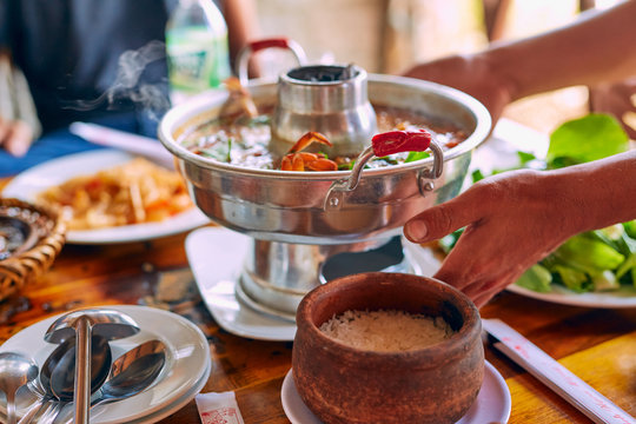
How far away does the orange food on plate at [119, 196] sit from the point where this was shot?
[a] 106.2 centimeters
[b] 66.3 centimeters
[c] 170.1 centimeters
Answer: a
